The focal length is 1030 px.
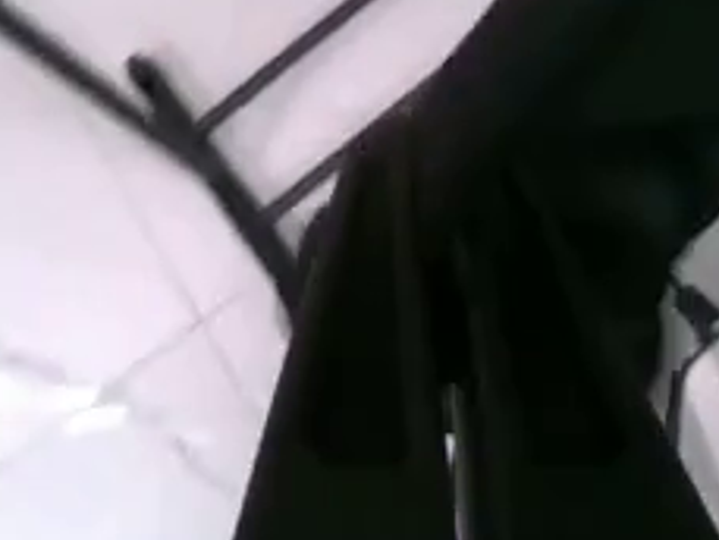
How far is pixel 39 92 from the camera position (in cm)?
126.5

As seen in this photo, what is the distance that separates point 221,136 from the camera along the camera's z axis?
1186mm

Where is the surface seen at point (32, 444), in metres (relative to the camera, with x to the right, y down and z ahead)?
(-0.367, 0.195, 1.158)

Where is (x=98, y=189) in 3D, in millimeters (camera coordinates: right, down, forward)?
(-312, -96, 1213)

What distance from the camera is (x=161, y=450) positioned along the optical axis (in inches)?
44.02

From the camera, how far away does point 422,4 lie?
3.808 ft

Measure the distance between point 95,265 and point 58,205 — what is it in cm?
9.7

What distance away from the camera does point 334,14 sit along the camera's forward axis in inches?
46.44

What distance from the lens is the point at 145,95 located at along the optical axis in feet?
3.907

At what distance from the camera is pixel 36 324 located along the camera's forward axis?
119.2 cm

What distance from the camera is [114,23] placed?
4.142ft

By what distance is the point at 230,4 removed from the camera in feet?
4.023

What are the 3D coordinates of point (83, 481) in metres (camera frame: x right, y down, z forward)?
(-0.302, 0.231, 1.132)
